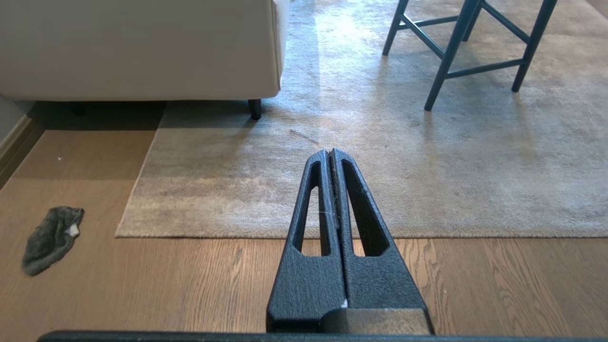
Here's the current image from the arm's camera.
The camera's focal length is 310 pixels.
<question>Judging by the image, how wide do you think the cloth is (m)? Roughly is fine.</question>
<answer>0.10</answer>
<question>How far away does the cloth sit from the point where this was shot (m)? Roughly is fine.</question>
<answer>0.79</answer>
